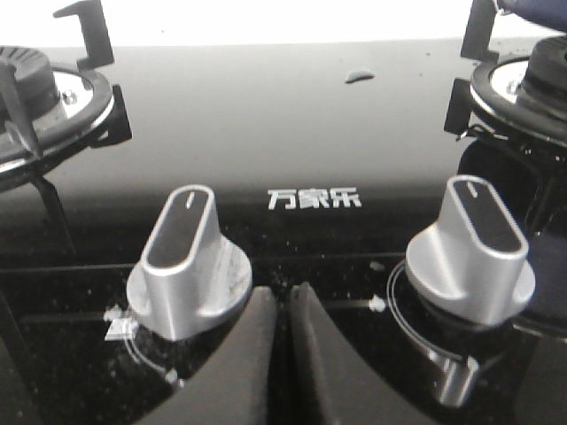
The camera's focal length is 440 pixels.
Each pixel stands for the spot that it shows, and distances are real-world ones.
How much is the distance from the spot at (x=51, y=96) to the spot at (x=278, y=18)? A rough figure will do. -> Best guess: 12 in.
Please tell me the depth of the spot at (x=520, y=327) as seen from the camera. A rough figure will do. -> Estimated at 6 in.
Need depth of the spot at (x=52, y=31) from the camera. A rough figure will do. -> I'd say 20 in.
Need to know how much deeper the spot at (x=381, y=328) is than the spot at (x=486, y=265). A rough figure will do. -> Roughly 1 in.
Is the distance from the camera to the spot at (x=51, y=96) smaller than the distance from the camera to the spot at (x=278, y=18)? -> yes
